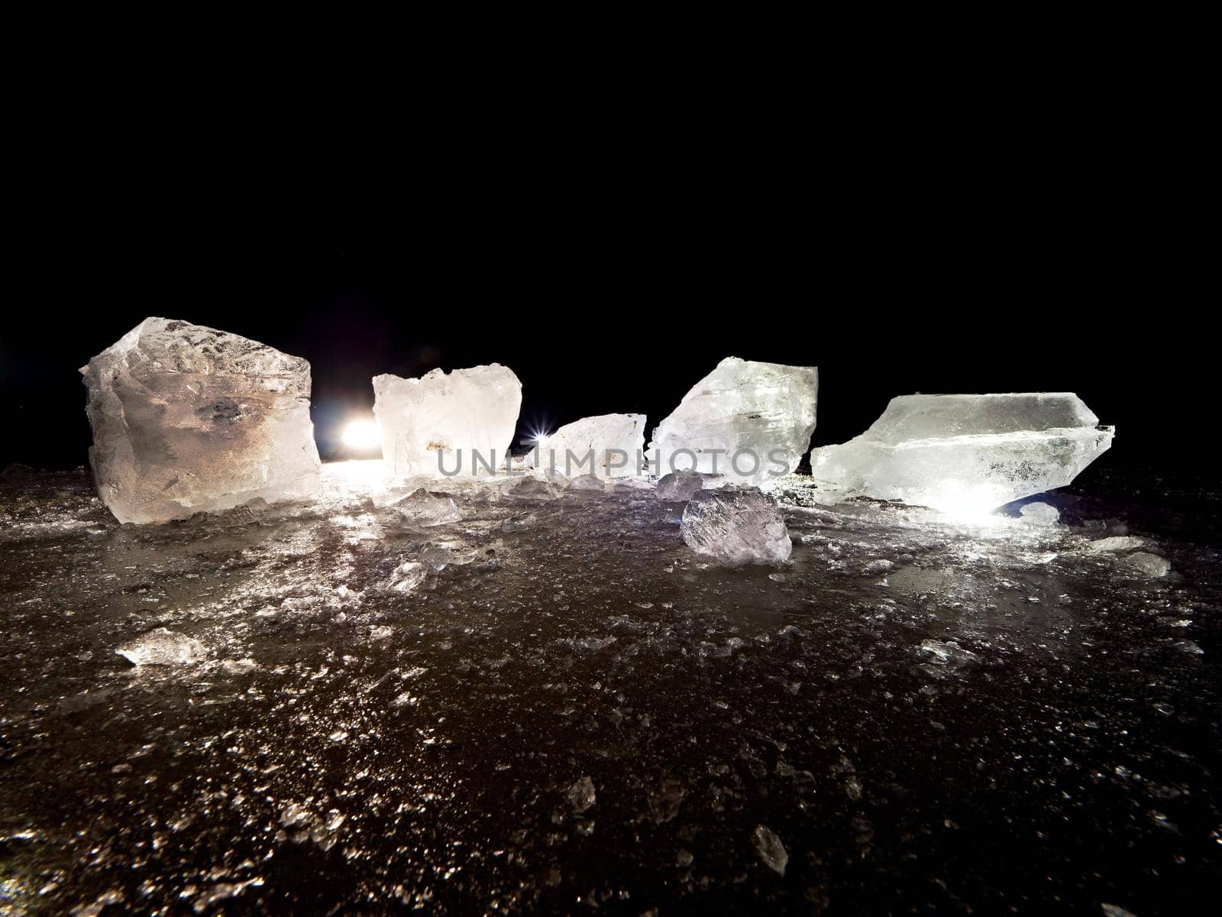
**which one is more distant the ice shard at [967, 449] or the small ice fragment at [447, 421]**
The small ice fragment.

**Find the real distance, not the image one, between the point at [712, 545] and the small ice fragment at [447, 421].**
54.1 centimeters.

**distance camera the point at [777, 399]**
87.8 centimeters.

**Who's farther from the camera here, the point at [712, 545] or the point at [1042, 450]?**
The point at [1042, 450].

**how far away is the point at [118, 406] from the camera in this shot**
61.3 centimeters.

